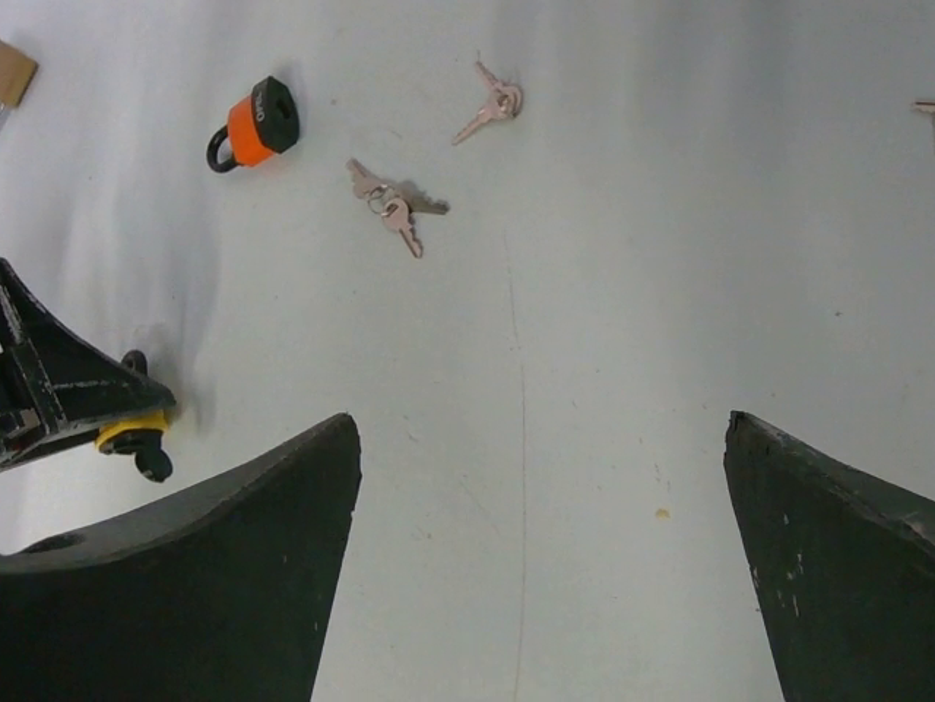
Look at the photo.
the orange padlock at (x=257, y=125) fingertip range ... 13.4in
